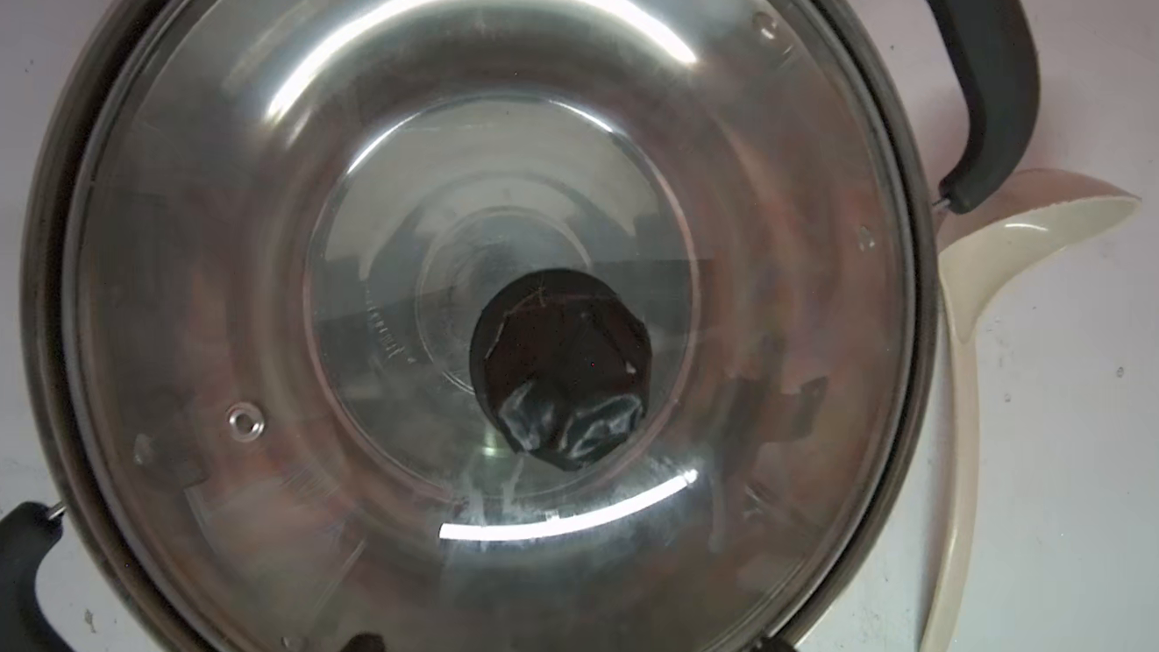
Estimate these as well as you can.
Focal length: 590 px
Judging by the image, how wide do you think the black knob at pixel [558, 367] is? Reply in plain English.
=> 4.0 centimetres, roughly.
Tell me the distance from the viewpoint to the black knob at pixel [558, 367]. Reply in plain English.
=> Estimated at 12.9 centimetres.
